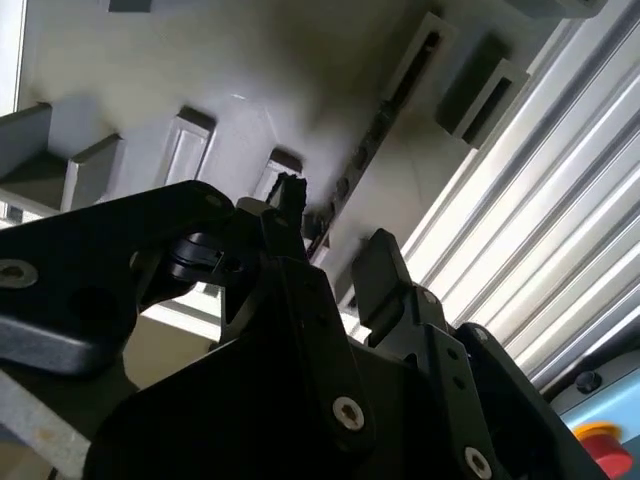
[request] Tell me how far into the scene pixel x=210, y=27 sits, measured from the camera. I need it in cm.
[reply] roughly 16.9 centimetres
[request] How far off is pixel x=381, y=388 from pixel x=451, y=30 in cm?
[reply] roughly 13.8 centimetres
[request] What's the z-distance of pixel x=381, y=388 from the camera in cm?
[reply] roughly 8.0 centimetres
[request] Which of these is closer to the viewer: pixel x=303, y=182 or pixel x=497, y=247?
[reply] pixel x=303, y=182
